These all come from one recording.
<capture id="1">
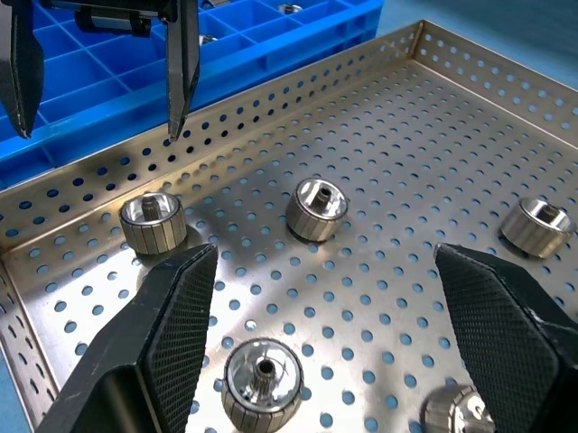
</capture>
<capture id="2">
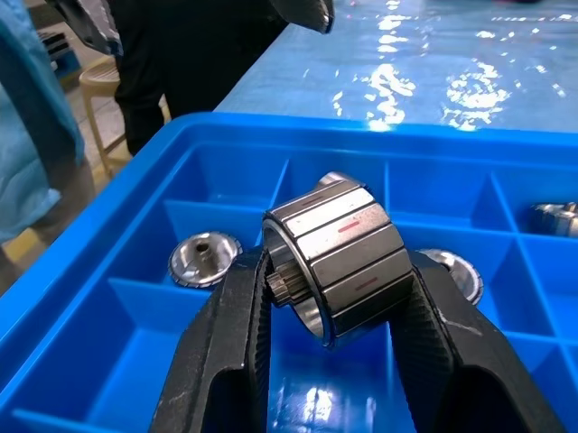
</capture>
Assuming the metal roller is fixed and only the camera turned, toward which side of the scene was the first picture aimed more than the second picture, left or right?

Right.

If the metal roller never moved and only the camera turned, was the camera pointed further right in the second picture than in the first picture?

No.

